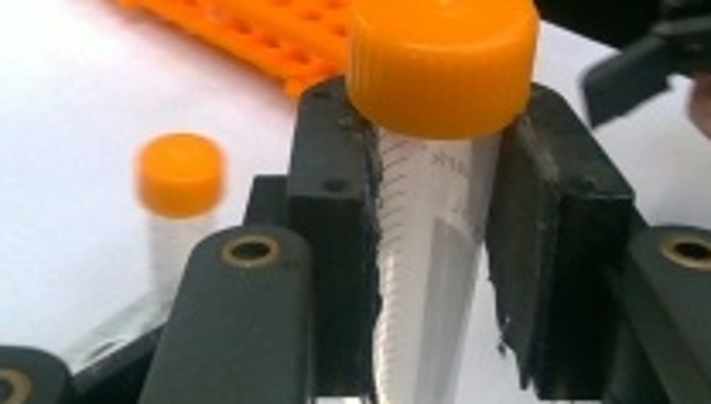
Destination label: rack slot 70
How much distance separates the camera from the orange cap located at (446,56)? (in centimeters)
Answer:
7.8cm.
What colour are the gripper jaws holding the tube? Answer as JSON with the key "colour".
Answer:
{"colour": "black"}
How far away does the point at (528,118) sit from the point where this was shot? (in centimeters)
Answer:
8.9cm.
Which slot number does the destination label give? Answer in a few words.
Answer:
Rack slot 70
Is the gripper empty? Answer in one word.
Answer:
No
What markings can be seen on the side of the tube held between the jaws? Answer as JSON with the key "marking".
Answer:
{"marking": "graduation lines"}
In this picture, how far from the camera is the point at (285,292)? (in centimeters)
Answer:
6.7cm.
